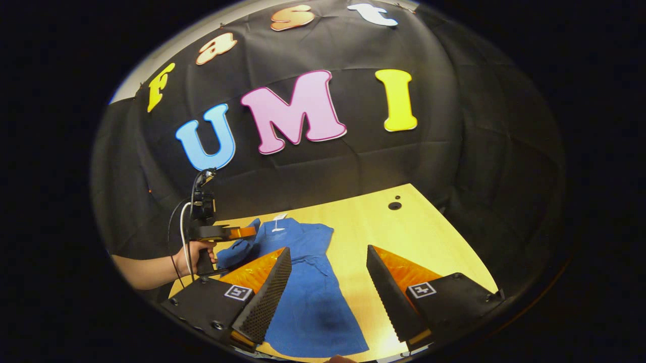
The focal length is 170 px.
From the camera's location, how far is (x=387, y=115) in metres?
0.540

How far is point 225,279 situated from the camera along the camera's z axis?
0.254 feet

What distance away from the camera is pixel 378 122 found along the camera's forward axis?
1.821ft

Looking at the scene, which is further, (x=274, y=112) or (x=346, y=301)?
(x=274, y=112)

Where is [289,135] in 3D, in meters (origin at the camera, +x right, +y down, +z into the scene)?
(-0.135, -0.215, 0.575)

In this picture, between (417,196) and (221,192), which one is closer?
(417,196)

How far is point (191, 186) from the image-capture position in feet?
2.177

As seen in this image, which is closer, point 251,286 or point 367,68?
point 251,286

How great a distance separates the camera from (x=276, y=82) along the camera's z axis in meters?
0.463

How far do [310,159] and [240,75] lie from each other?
517 mm

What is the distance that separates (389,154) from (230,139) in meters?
0.673

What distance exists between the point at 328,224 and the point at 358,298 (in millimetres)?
351

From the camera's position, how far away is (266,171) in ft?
2.156

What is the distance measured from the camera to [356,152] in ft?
2.039

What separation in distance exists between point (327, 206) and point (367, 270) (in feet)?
1.351

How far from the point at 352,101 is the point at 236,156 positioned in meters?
0.533

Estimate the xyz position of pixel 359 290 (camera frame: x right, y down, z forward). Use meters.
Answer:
(0.079, 0.277, 0.295)

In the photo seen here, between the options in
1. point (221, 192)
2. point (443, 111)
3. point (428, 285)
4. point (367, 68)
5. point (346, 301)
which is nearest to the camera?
point (428, 285)

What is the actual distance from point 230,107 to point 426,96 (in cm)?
81.8

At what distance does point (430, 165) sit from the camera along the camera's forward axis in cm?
65.5

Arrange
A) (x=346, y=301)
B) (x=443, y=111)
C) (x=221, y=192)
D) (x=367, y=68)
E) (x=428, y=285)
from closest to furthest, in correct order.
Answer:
(x=428, y=285), (x=346, y=301), (x=367, y=68), (x=443, y=111), (x=221, y=192)

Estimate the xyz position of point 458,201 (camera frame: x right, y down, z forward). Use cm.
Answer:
(73.8, 10.2, 66.9)

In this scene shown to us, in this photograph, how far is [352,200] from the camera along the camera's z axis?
0.723 m
